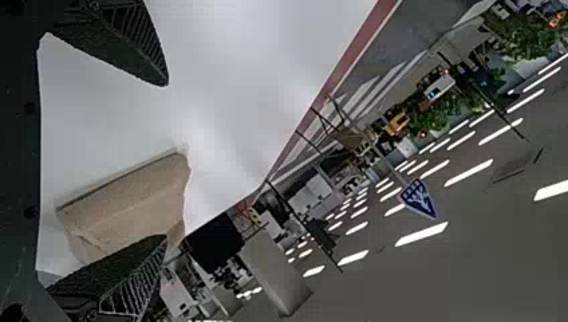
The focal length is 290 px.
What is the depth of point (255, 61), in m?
0.372
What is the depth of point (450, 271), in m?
3.832
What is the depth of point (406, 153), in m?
9.393
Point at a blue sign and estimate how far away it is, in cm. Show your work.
Location: (414, 197)
Endpoints: (406, 187), (437, 218)
Size in pixels = sqrt((437 - 406)**2 + (218 - 187)**2) = 44 px
Real size ~ 49.7 cm
Depth = focal length * real size / size in pixels = 290 * 49.7 / 44 = 327.6 cm
